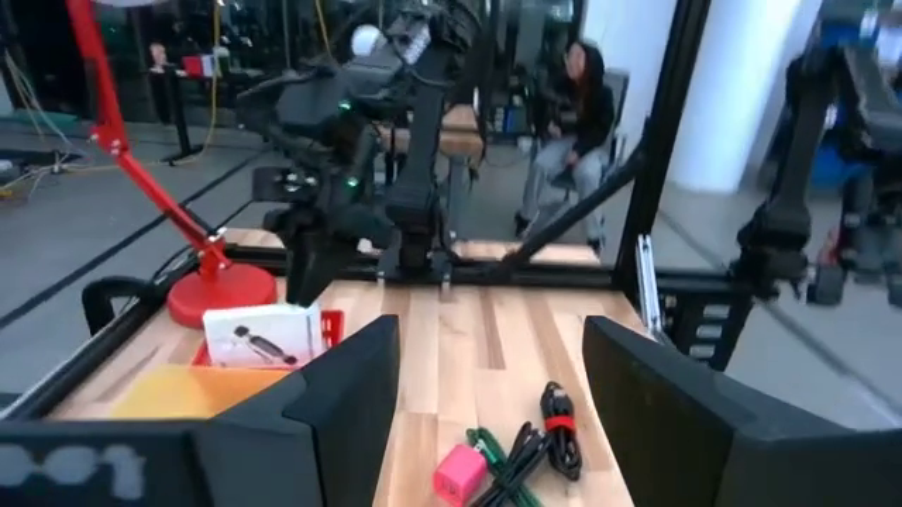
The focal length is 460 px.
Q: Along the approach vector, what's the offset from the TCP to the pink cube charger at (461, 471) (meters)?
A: 0.221 m
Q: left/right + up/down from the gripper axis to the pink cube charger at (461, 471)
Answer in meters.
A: 0.004 m to the left; 0.263 m down
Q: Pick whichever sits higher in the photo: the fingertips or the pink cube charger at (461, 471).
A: the fingertips
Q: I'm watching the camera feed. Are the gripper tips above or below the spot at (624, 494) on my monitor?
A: above
